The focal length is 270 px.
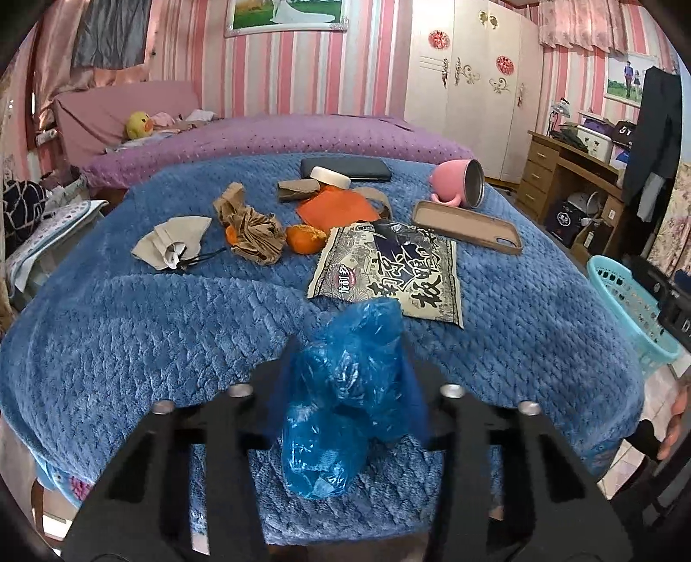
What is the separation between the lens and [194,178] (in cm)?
40.4

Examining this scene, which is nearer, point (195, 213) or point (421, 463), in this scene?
point (421, 463)

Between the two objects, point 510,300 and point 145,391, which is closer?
point 145,391

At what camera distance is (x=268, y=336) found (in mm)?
166

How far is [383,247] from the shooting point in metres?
0.228

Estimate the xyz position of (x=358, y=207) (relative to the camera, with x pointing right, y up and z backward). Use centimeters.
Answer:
(1.4, 7.0, -27.2)

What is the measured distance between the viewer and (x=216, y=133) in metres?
1.196

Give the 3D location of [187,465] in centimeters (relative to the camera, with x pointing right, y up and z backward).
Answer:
(-4.4, -5.3, -5.0)

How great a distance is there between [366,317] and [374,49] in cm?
317.4

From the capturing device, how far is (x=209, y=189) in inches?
14.56

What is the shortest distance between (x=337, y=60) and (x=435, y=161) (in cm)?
218.6

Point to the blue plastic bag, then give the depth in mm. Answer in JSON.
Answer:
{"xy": [341, 402], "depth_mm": 95}

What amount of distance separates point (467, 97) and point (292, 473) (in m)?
2.839

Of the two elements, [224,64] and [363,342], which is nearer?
[363,342]

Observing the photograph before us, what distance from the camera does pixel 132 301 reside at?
0.172 meters

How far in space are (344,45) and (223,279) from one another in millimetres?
3081

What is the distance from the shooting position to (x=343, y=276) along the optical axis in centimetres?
20.3

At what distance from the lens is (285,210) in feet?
1.081
